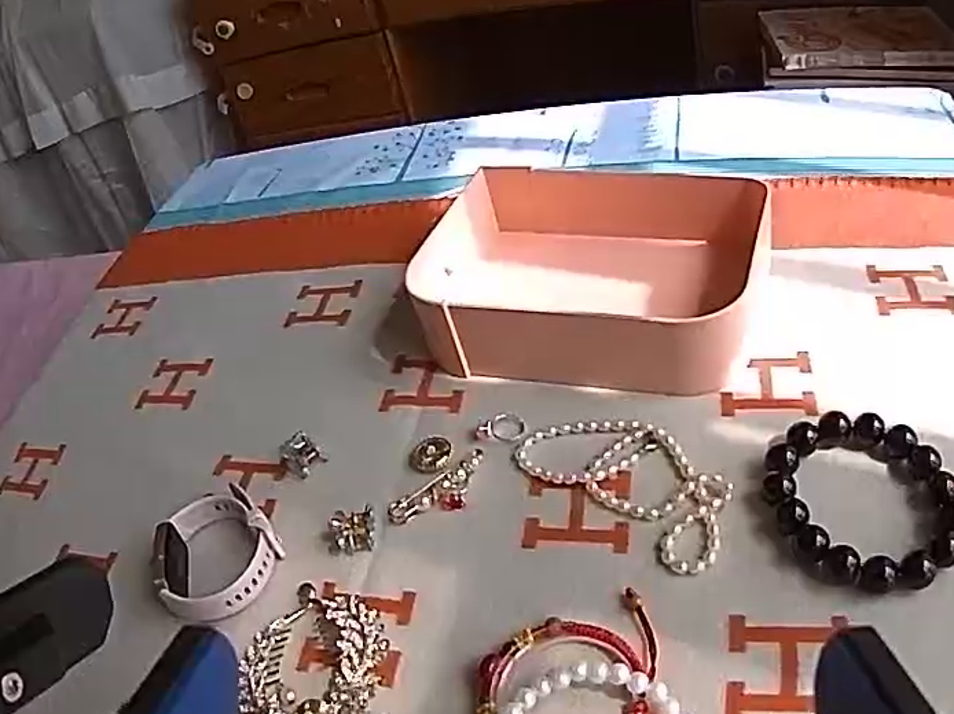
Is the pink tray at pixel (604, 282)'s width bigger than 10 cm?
yep

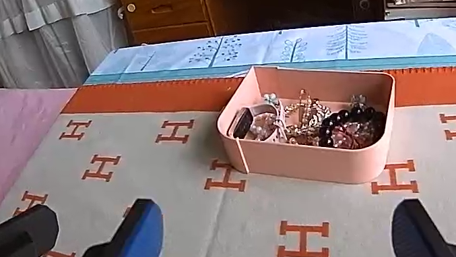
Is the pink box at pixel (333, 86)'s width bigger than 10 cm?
yep

